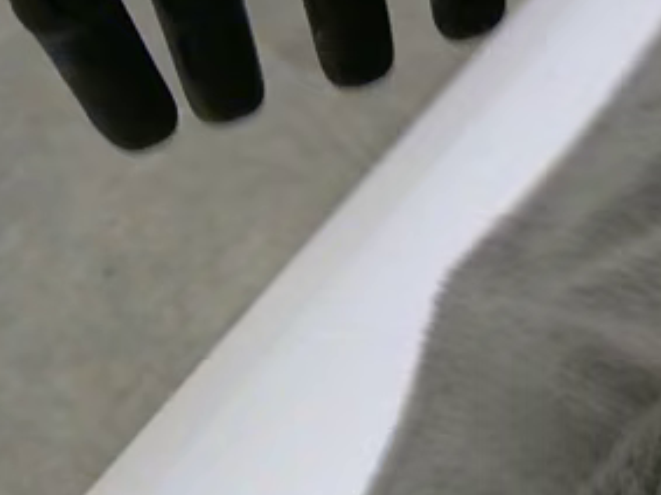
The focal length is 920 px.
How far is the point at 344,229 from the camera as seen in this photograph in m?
0.722

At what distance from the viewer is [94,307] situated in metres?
0.735

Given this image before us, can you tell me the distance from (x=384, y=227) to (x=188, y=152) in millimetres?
183

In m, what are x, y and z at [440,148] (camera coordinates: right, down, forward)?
(0.086, -0.077, 0.717)

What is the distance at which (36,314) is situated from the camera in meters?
0.724

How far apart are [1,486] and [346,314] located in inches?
12.61

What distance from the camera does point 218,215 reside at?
29.96 inches

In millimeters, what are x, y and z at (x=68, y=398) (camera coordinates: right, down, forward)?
(-197, 117, 731)

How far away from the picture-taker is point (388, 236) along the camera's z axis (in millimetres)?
642

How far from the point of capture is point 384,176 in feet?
2.484

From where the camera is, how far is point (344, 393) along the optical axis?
1.631 feet

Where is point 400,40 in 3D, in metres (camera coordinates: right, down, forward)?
(0.062, -0.176, 0.802)

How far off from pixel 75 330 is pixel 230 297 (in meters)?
0.118

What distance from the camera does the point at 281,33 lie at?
773mm

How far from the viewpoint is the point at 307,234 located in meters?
0.779
